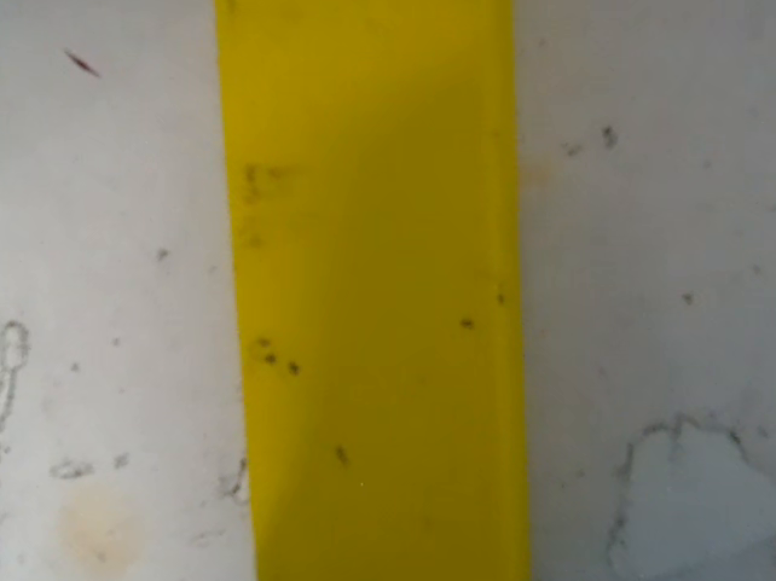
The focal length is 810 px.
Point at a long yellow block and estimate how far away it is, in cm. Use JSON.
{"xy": [413, 521], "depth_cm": 8.4}
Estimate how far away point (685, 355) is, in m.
0.091
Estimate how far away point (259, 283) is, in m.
0.083
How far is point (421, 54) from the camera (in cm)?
7.8
